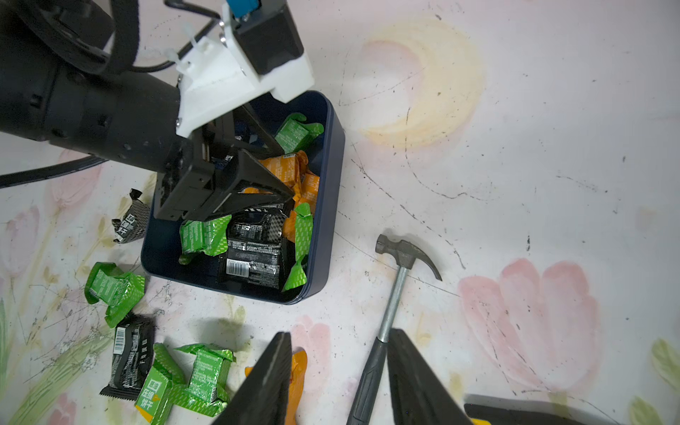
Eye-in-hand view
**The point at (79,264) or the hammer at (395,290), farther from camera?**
The point at (79,264)

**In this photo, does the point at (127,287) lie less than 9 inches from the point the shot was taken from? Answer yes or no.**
No

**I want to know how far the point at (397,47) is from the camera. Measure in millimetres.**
About 280 millimetres

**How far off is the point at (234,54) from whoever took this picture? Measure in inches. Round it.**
About 5 inches

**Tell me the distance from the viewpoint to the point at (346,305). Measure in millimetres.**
About 243 millimetres

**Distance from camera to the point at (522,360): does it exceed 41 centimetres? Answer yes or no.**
No

